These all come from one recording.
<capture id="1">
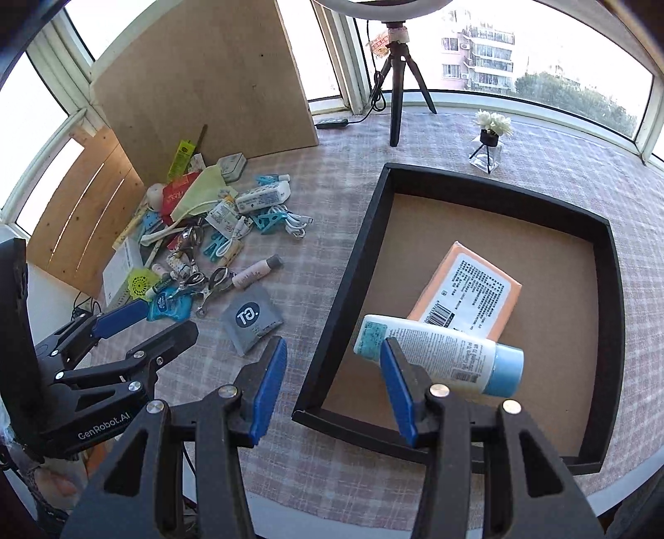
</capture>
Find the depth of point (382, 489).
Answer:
Point (382, 489) sits about 7.5 inches away.
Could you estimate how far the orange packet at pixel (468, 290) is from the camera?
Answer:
The depth is 8.2 inches.
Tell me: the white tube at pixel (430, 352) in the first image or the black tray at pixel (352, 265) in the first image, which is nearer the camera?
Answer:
That's the white tube.
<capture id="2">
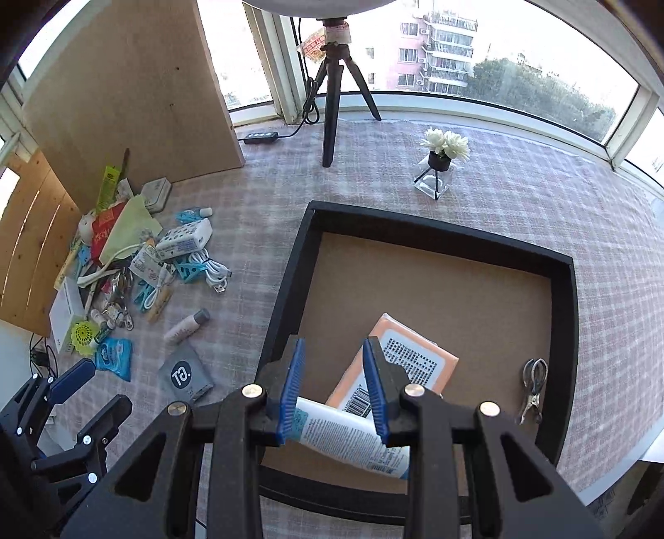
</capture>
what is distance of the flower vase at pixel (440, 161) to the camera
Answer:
I'd say 10.8 inches.
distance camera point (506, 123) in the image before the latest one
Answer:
Point (506, 123) in the image before the latest one sits about 9.8 inches away.
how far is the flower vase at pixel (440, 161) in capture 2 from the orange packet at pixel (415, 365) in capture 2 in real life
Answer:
It's about 9.5 inches.
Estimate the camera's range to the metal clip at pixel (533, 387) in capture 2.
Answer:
Roughly 7.8 inches.
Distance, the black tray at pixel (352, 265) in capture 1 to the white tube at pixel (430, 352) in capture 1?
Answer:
About 4.7 inches apart.
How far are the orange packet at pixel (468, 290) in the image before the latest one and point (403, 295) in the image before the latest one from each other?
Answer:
They're about 3.2 inches apart.
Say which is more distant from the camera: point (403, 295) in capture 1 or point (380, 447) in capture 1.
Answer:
The farther one is point (403, 295) in capture 1.
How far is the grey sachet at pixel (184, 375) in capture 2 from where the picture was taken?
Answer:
It's about 10.4 inches away.
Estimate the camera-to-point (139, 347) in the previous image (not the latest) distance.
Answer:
4.3 inches.
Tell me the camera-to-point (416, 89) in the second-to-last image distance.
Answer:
It's roughly 17.0 inches from the lens.
